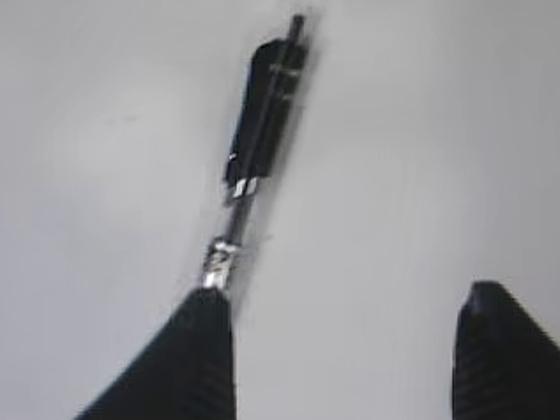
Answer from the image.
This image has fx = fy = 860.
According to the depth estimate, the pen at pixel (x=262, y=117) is 262 mm from the camera.
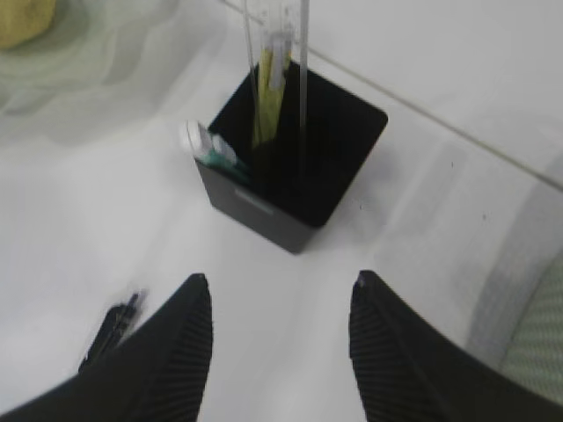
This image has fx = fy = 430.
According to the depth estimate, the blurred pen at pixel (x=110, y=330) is 269 mm from the camera.
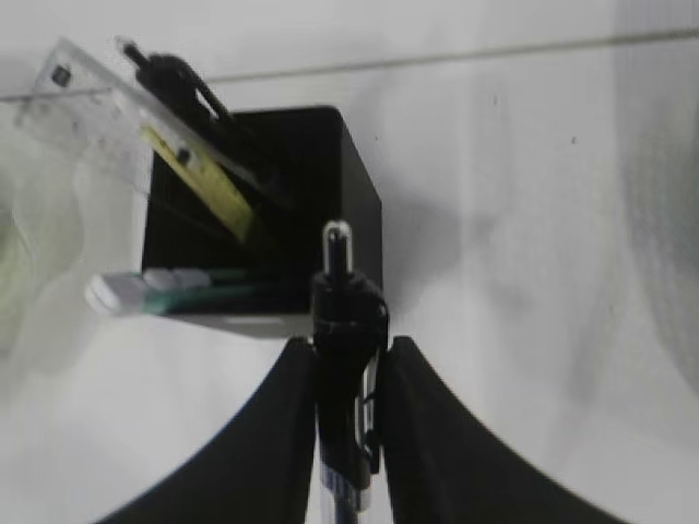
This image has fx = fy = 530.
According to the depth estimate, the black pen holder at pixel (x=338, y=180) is 189 mm from the camera.
